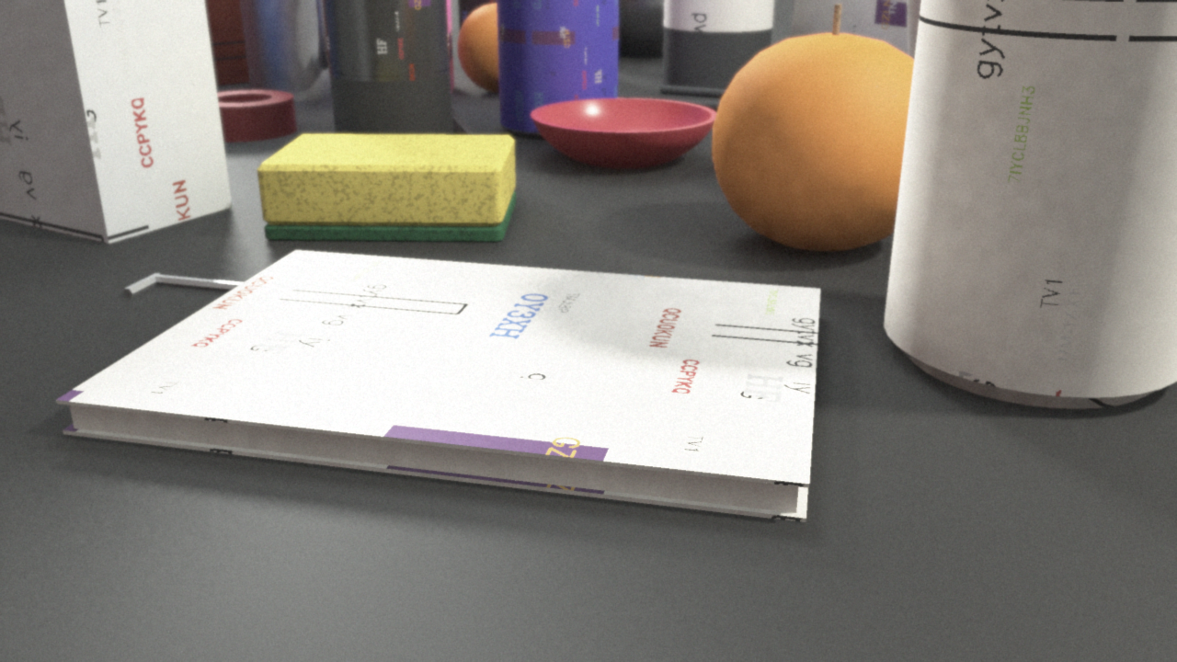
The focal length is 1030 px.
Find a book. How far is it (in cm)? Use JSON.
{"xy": [488, 380], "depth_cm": 25.3}
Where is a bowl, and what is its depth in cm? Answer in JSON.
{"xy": [623, 118], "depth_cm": 54.8}
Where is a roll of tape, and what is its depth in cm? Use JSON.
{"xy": [256, 115], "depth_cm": 55.5}
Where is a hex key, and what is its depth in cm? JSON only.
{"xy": [178, 282], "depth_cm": 34.1}
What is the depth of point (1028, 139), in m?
0.23
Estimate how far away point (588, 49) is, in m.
0.54
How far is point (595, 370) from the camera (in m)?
0.26
